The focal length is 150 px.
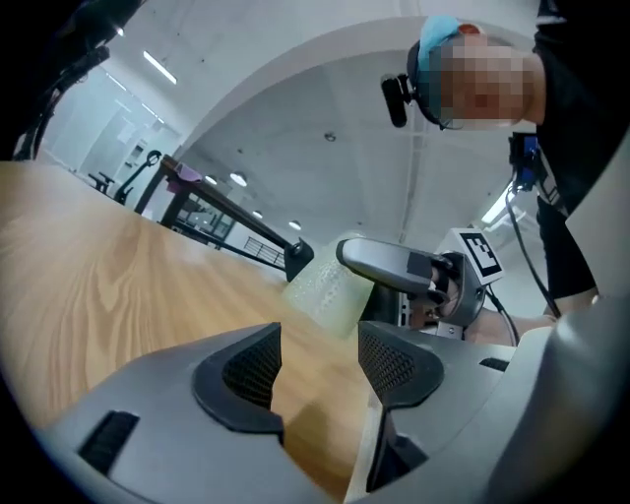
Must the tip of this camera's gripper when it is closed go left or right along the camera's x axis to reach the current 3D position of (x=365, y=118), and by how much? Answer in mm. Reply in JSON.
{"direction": "right", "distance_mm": 801}

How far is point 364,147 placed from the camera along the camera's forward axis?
8.337 feet

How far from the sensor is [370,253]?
0.11 m

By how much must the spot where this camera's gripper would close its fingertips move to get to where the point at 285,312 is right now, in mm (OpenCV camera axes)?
(-97, 117, 276)

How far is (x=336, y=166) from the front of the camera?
11.071ft

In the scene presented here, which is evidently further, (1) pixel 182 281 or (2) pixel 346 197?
(2) pixel 346 197

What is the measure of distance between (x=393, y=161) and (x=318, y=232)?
3.92 metres

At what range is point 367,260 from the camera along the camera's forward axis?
0.11 metres

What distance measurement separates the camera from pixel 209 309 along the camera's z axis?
196 mm

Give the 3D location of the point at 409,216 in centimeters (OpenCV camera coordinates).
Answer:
(256.2, -97.7, 372.6)

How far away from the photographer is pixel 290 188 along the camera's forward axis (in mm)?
5026

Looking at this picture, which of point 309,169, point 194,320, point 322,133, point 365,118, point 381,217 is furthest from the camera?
point 381,217

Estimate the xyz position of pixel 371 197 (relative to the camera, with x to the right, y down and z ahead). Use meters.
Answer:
(1.470, -1.484, 3.853)

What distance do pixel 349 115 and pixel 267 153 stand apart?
2618mm

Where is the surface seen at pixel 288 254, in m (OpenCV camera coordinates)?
(-0.220, 0.027, 1.090)

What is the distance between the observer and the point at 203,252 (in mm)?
479

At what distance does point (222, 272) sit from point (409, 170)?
3406 millimetres

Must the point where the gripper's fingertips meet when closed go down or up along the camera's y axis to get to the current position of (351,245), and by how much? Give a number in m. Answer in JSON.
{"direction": "up", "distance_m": 0.058}

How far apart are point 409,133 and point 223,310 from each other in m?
3.09

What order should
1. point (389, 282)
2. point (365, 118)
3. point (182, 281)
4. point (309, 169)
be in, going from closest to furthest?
point (389, 282) < point (182, 281) < point (365, 118) < point (309, 169)

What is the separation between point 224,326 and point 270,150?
180.59 inches

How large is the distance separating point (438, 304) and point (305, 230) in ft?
19.97

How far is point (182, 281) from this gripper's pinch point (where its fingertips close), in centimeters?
28.2

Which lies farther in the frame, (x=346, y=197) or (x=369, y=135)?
(x=346, y=197)

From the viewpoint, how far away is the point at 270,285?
0.59 m

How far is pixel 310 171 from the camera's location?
153.59 inches

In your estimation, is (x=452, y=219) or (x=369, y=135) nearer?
(x=369, y=135)
